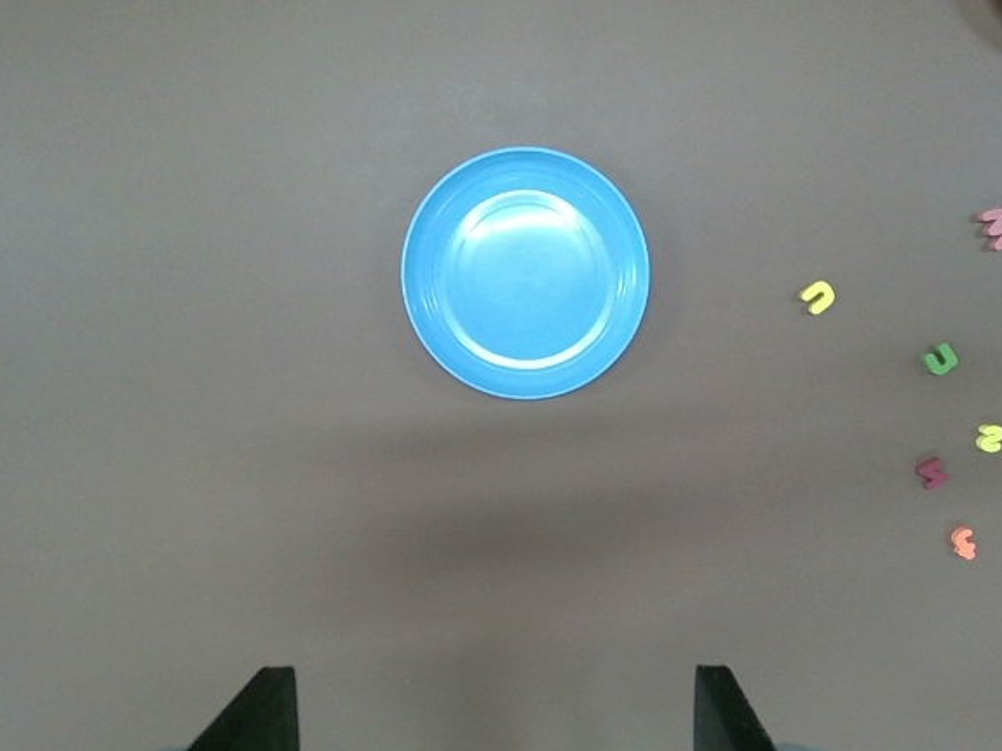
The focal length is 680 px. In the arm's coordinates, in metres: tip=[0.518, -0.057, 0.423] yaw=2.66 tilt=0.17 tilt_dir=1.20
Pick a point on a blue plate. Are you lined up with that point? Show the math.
Blue plate: at (525, 248)
Going straight down, the gripper lands at: (518, 373)
Gap right in the image ≈ 0.009 m
Gap up in the image ≈ 0.102 m
Image right, in the arm's axes = (cos(yaw), sin(yaw)) = (cos(2.66), sin(2.66)) = (-0.886, 0.463)
Image up, in the arm's axes = (-sin(yaw), cos(yaw)) = (-0.463, -0.886)
Move = gap right · image right + gap up · image up = 0.009 · (-0.886, 0.463) + 0.102 · (-0.463, -0.886) = (-0.055, -0.086) m
Goal = tip + move = (0.518, -0.057) + (-0.055, -0.086) = (0.463, -0.143) m
Distance to move = √((-0.055)² + (-0.086)²) = 0.102 m
Lined up (within 0.02 m)? 0.102 ≥ 0.02, so no
